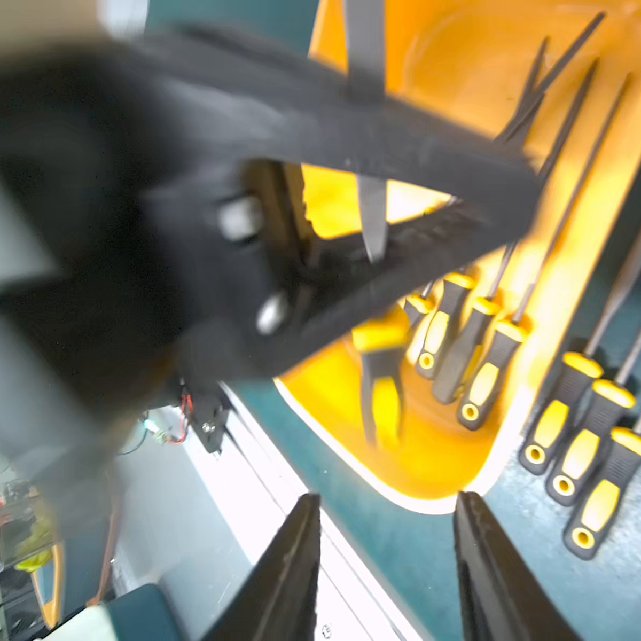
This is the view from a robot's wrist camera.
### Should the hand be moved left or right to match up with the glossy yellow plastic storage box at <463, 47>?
right

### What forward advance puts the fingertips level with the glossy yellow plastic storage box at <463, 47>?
0.189 m

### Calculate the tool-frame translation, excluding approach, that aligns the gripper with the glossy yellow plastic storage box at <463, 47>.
right: 0.052 m, then up: 0.126 m

